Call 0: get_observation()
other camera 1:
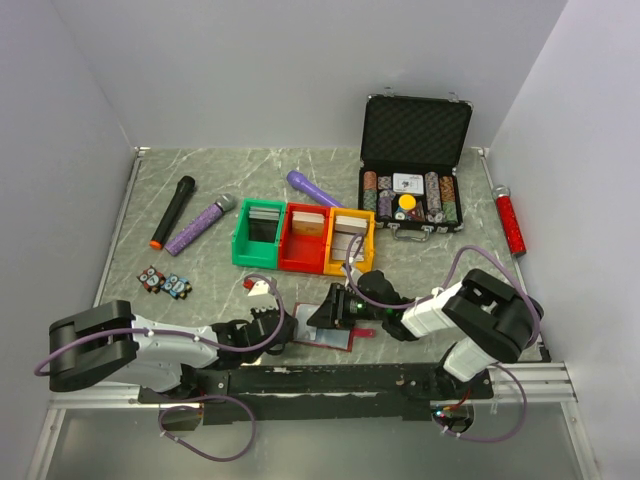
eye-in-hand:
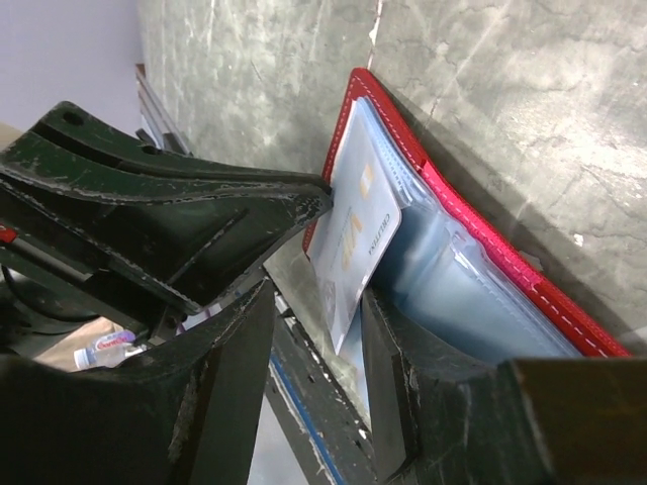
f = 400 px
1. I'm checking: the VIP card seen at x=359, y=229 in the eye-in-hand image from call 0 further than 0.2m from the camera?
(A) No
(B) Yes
A
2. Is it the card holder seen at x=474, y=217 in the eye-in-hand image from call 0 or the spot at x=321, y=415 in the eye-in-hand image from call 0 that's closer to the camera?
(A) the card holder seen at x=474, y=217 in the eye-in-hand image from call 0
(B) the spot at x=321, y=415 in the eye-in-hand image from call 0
A
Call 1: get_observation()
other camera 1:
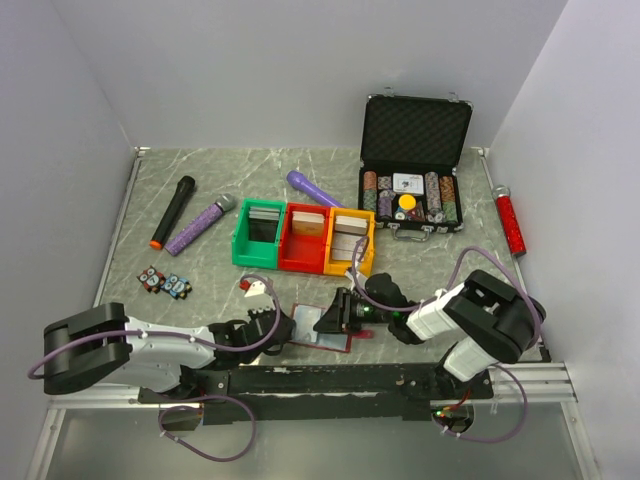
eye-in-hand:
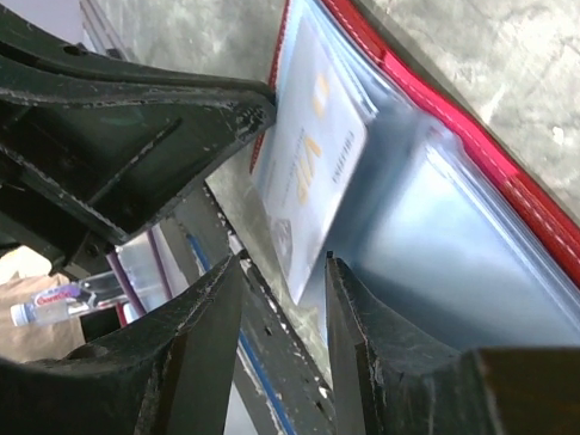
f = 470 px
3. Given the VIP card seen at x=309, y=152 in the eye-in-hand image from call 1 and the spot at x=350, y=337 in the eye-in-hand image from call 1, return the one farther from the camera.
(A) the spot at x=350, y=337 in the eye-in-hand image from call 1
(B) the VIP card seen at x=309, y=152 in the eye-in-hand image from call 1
B
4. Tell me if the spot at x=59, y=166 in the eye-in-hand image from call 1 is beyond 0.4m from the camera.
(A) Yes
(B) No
B
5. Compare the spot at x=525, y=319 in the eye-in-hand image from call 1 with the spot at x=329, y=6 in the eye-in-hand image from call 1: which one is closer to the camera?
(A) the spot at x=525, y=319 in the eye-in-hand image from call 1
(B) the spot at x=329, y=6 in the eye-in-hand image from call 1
A
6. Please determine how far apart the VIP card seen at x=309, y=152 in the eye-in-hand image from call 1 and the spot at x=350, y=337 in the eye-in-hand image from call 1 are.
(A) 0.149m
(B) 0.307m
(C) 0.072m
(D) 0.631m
C
